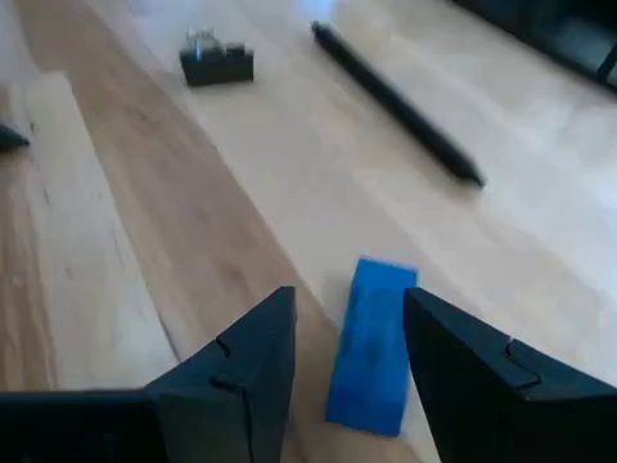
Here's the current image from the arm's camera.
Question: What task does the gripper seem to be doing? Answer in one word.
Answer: Grasping

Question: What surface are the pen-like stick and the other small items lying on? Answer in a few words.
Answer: A wooden surface

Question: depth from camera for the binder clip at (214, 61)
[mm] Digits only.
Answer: 198

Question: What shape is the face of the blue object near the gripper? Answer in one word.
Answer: Rectangle

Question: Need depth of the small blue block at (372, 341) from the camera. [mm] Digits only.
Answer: 113

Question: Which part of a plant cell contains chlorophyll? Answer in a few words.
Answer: The chloroplasts

